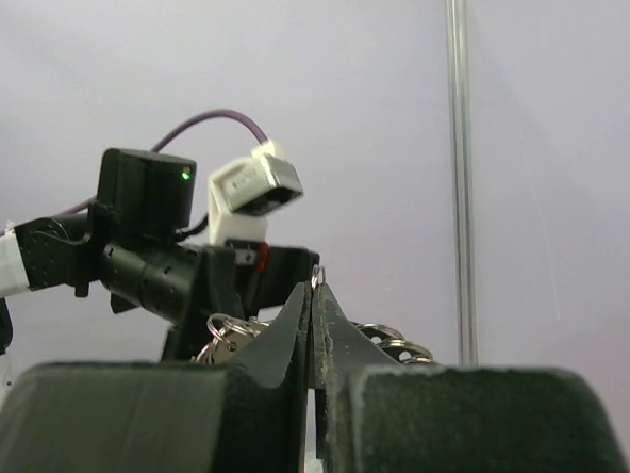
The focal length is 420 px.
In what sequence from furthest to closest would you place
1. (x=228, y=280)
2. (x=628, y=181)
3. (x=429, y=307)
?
(x=429, y=307) → (x=628, y=181) → (x=228, y=280)

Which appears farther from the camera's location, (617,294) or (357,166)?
(357,166)

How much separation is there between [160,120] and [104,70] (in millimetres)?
117

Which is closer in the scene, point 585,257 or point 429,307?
point 585,257

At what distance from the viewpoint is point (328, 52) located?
2.691 feet

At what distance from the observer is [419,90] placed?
88.6cm

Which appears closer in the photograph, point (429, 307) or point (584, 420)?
point (584, 420)

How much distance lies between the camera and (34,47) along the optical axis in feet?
2.195

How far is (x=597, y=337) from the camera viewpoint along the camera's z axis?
658mm

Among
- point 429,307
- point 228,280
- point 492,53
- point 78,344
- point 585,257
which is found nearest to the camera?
point 228,280

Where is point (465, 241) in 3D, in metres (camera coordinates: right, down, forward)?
(0.335, 0.011, 0.924)

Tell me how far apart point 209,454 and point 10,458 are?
0.047ft

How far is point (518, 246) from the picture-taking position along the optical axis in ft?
2.620

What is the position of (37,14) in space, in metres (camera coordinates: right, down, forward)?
(-0.447, -0.358, 0.667)

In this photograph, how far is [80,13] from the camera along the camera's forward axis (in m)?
0.685

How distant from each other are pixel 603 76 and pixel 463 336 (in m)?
0.580

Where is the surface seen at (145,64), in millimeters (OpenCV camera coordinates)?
(-295, -299, 721)

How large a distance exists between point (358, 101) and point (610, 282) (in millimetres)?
547

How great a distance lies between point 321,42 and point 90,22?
0.407 m

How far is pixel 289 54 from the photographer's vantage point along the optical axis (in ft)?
2.617

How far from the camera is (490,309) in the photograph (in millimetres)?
891

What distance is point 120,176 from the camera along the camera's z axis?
11.99 inches

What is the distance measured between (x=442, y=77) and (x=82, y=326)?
0.863 meters
